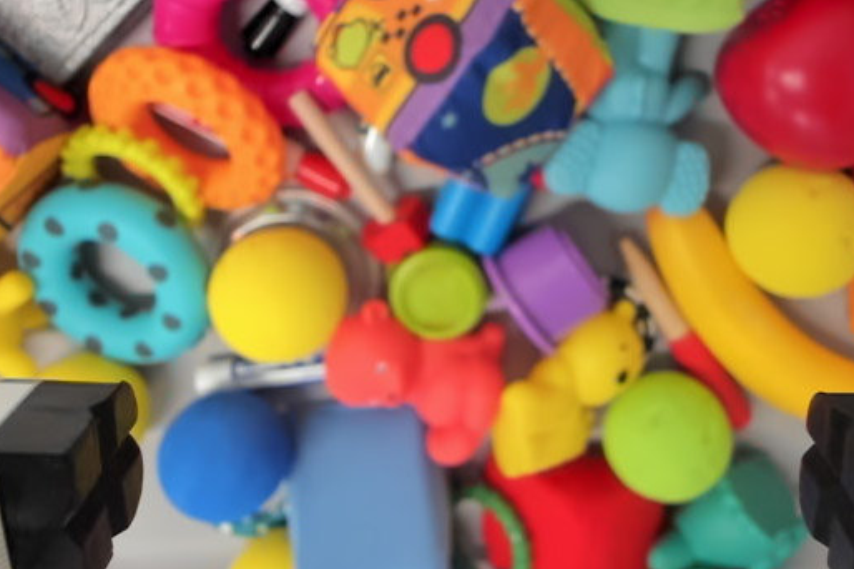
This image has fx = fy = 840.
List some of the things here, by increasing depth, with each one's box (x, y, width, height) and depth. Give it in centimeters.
- orange ring toy: [88, 47, 198, 163]; 35.4 cm
- yellow ball: [208, 226, 141, 137]; 36.7 cm
- purple toy cup: [483, 226, 125, 127]; 38.2 cm
- turquoise spotted ring: [17, 181, 191, 183]; 39.3 cm
- red animal figurine: [326, 299, 179, 167]; 39.6 cm
- yellow ball: [40, 351, 111, 90]; 41.0 cm

